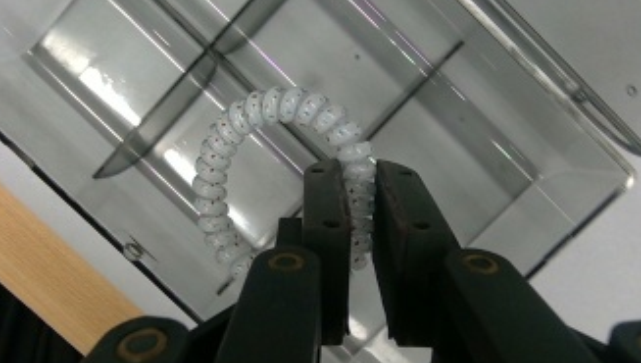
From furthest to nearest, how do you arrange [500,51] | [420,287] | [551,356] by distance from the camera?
[500,51], [420,287], [551,356]

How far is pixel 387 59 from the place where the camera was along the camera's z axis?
16.1 cm

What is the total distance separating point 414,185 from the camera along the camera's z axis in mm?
93

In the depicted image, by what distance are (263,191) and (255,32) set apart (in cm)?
6.1

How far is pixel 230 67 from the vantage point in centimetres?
16.3

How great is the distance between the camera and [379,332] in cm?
17.4

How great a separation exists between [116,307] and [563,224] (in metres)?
0.188

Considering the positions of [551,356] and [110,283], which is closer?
[551,356]

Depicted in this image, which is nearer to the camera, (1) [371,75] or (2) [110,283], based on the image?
(1) [371,75]

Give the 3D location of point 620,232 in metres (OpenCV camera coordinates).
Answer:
(0.118, 0.020, 0.167)

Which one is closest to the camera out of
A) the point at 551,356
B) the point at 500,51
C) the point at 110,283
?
the point at 551,356

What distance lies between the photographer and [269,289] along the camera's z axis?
0.064 metres

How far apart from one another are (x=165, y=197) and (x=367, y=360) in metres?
0.106

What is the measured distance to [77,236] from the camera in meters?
0.174

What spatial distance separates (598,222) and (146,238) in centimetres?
18.1

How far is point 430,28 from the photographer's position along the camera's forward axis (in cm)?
16.0

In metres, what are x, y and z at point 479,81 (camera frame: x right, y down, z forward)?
(0.060, -0.038, 0.162)

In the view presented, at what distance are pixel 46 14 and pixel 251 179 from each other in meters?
0.100

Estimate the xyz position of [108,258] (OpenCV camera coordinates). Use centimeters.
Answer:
(-8.8, 3.2, 17.5)

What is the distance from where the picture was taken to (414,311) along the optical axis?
7.8 centimetres

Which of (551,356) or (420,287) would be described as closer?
(551,356)

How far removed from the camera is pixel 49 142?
0.549 ft

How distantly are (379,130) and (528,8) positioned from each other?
7.1cm
